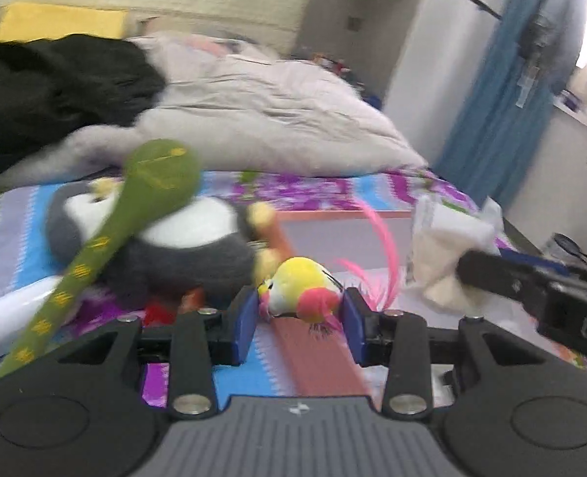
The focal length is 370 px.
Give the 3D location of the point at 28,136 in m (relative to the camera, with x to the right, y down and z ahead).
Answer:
(-0.435, -0.156, 0.465)

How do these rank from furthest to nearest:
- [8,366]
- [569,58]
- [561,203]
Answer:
[561,203]
[569,58]
[8,366]

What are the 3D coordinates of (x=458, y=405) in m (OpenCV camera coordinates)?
(0.030, 0.032, 0.058)

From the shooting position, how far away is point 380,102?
6.438ft

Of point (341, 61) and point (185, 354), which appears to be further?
point (341, 61)

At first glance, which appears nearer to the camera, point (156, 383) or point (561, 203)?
point (156, 383)

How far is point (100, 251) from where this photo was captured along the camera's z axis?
1.179 feet

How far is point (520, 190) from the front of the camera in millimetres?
2138

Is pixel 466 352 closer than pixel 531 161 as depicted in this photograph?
Yes

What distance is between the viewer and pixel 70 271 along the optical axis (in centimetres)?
33.4

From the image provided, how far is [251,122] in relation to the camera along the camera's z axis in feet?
2.41

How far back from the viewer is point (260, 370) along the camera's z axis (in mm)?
415

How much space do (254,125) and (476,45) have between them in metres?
2.01

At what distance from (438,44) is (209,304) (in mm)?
2075

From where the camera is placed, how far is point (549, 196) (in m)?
1.96

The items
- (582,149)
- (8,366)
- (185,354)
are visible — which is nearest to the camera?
(185,354)

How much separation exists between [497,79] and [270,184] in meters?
2.11

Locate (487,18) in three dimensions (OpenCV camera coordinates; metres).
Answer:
(1.253, -1.392, 1.795)

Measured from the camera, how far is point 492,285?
5.90 inches

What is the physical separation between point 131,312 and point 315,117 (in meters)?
0.74

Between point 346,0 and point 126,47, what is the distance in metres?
1.58

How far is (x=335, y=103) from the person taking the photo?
1.18 m

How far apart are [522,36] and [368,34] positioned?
94.5cm
